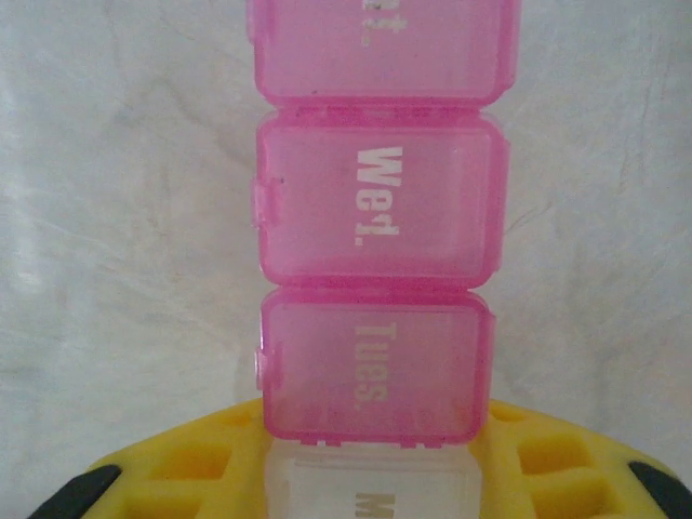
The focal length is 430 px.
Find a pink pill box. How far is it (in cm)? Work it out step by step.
Location: (359, 367)
Opposite edges: (257, 365), (490, 371)
Span in the image = √((490 − 257)² + (371 − 365)²) = 233 px
Physical span ≈ 3.9 cm
Depth = focal length × physical span ÷ span in the image = 430 × 3.9 ÷ 233 = 7.2 cm
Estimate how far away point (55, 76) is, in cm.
9.9
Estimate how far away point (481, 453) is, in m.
0.07
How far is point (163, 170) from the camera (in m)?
0.11
